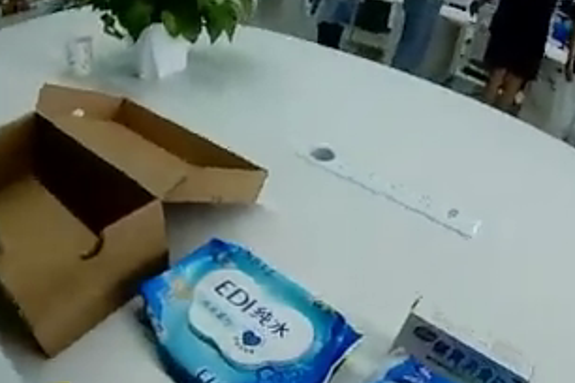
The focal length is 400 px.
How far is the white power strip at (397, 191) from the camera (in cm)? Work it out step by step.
True size: about 28.0 cm
Endpoints: (309, 149), (479, 230)
Size in the image = sqrt((479 - 309)^2 + (230 - 149)^2) = 188 px
Distance from the camera = focal length * true size / size in the image = 400 * 28.0 / 188 = 59.6 cm
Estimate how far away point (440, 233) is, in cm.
49.2
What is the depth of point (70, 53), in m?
0.734
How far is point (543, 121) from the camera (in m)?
2.367
